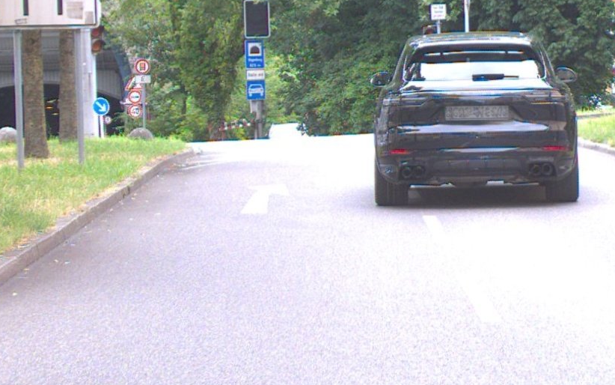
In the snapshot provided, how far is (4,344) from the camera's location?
1353 cm

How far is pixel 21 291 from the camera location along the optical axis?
1663 cm

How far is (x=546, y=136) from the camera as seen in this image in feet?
77.4

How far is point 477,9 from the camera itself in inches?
2741

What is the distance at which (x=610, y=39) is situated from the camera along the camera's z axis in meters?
68.5

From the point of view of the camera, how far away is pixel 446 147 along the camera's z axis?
77.6 feet

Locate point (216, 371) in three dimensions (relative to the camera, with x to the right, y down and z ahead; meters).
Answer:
(-0.44, 0.85, 12.40)

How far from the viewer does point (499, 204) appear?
25382 mm

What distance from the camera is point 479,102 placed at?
23616mm

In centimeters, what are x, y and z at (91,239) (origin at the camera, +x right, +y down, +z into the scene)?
(-176, 38, 2104)

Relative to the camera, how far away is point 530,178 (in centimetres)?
2366
